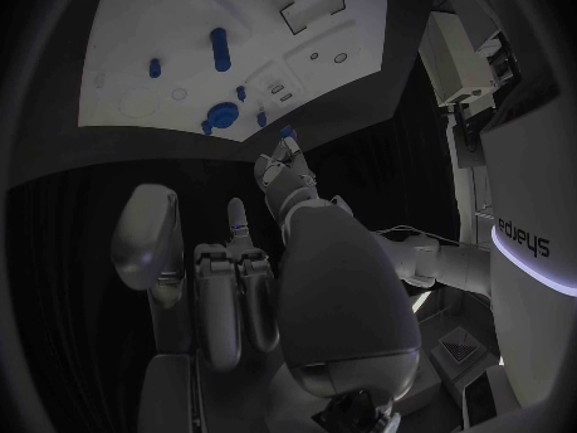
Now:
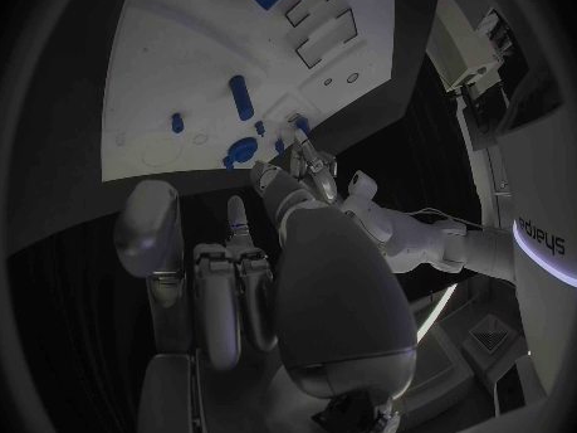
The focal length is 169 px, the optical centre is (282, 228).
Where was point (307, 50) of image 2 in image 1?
[293, 17]
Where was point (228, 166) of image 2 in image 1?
[206, 131]
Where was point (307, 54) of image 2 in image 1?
[293, 21]
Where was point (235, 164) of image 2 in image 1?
[214, 130]
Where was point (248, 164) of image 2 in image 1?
[227, 132]
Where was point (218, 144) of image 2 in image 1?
[197, 103]
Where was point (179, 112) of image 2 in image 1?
[157, 58]
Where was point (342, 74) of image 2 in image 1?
[329, 52]
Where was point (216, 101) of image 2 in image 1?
[197, 52]
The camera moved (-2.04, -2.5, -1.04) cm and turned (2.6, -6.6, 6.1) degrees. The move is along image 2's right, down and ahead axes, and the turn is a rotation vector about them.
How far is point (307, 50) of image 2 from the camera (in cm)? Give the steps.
In image 1: (293, 17)
Lens distortion: too large to triangulate
Estimated depth ≈ 14.0 cm
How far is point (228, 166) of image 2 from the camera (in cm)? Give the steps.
In image 1: (206, 131)
Lens distortion: too large to triangulate
Estimated depth ≈ 32.9 cm
